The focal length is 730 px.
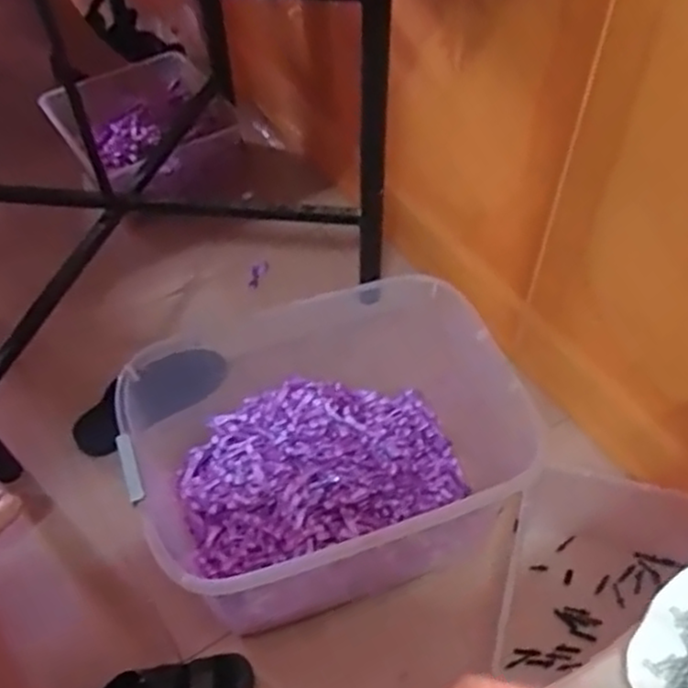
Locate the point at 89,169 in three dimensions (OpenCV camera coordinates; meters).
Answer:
(-0.513, -0.337, 1.539)

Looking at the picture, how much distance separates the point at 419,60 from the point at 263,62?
61.2 cm

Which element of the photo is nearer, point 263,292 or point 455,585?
point 455,585

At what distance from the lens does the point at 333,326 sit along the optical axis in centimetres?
122.2

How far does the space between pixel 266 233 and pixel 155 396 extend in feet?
1.198

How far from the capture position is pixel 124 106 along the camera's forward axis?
1467mm

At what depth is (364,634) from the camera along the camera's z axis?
95.1 cm

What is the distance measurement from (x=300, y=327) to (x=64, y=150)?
2.176 feet

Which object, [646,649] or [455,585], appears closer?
[646,649]

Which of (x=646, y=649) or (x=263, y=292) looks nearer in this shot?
(x=646, y=649)

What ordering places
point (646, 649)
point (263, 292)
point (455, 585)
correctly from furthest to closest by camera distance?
point (263, 292)
point (455, 585)
point (646, 649)

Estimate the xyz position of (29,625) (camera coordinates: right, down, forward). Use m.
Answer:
(-0.454, 0.412, 1.021)

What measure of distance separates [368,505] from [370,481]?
1.33 inches

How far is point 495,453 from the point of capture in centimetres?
114.8

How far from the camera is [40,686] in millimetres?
995

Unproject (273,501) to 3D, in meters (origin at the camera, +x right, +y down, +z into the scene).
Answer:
(-0.093, 0.213, 0.944)

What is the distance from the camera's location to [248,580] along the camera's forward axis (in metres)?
0.732

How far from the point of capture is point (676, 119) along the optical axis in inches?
31.79

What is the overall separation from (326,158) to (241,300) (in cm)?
37.3

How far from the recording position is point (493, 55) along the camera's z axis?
0.953 meters

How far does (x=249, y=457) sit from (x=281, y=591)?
0.606 ft

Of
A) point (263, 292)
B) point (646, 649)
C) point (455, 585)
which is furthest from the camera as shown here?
point (263, 292)

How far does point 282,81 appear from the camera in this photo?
1.627 m
